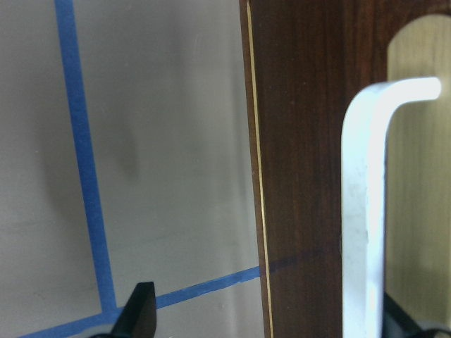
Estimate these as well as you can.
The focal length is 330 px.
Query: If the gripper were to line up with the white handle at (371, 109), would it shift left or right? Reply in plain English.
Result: Measured against the claw, the white handle at (371, 109) lies right.
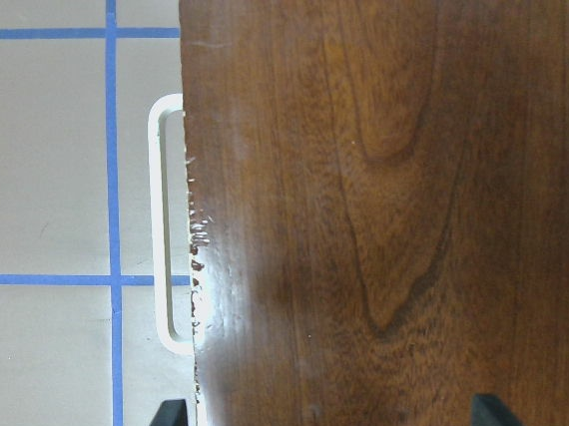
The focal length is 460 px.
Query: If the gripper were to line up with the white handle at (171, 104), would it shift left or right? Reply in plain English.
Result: Measured against the claw, the white handle at (171, 104) lies left.
